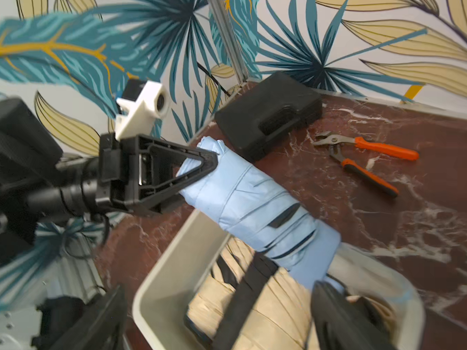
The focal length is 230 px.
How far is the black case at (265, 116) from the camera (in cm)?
56.5
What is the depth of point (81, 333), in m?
0.07
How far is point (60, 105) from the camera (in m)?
0.55
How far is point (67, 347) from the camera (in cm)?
6.4
